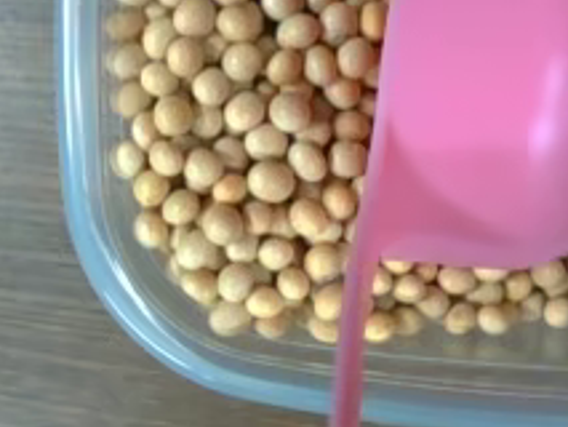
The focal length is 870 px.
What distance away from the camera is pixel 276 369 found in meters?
0.154

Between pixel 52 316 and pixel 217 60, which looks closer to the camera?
pixel 217 60

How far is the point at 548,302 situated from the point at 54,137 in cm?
13.7

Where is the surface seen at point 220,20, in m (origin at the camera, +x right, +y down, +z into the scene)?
(-0.011, -0.033, 0.149)

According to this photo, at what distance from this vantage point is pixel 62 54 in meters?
0.151

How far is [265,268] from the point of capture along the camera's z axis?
0.157m

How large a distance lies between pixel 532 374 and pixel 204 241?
0.063m

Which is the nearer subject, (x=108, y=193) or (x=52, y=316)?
(x=108, y=193)

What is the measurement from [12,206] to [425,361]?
131 millimetres

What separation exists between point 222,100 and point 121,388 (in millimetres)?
117

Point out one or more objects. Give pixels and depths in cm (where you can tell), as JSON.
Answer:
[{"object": "beans", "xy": [238, 100], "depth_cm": 15.0}, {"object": "pink scoop", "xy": [505, 46]}]

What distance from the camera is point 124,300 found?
15.6 cm

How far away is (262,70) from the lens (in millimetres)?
151

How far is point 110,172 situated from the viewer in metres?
0.155

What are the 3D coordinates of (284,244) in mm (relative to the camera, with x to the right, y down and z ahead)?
(0, 6, 155)

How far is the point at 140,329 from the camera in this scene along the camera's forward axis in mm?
156

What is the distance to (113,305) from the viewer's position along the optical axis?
156 millimetres
